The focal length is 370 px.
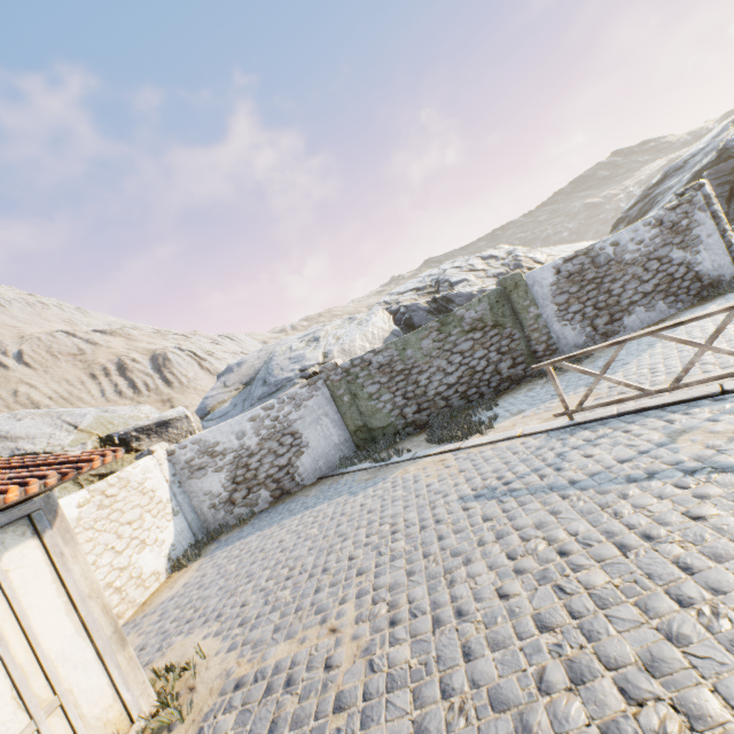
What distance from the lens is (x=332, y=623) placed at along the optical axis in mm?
4562

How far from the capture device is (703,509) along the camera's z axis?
11.8 ft

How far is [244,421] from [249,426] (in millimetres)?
204

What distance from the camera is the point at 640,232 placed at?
1097cm

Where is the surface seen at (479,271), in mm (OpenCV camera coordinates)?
(6190, -5247, 20109)

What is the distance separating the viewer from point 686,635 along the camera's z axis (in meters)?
2.60

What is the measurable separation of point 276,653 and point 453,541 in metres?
2.60

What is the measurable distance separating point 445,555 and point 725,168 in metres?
23.2

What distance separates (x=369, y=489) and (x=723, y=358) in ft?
23.9

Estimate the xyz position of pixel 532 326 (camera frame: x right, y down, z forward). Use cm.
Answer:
(506, -124, 1120)

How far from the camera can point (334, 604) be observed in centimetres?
491

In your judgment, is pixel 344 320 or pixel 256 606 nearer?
pixel 256 606

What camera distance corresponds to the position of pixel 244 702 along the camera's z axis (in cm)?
397

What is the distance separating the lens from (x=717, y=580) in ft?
9.42

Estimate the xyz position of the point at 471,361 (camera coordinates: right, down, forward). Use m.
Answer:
(3.30, -0.16, 11.55)

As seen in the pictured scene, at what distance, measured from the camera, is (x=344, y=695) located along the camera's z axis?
3457 mm

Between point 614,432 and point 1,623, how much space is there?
7.95 meters

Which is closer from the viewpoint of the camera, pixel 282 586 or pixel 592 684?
pixel 592 684

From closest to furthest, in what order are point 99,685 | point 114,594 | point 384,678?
point 384,678 < point 99,685 < point 114,594

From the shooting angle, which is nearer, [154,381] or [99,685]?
[99,685]

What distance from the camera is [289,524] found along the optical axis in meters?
8.88

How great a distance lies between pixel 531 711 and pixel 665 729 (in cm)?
79

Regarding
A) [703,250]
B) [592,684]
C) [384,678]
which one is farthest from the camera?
[703,250]
